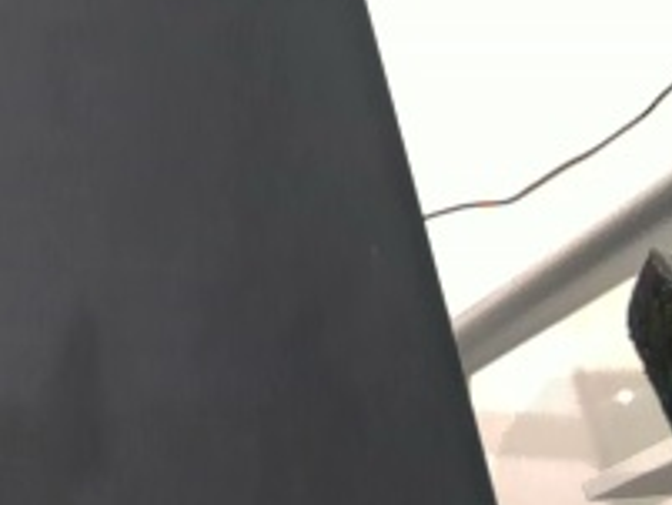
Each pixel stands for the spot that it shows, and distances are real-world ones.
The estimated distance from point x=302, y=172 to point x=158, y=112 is 2.6 in.
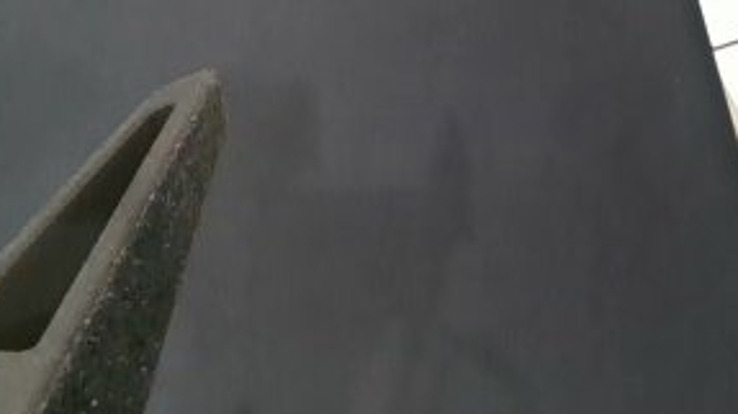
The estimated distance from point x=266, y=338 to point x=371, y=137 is 4.0 in.
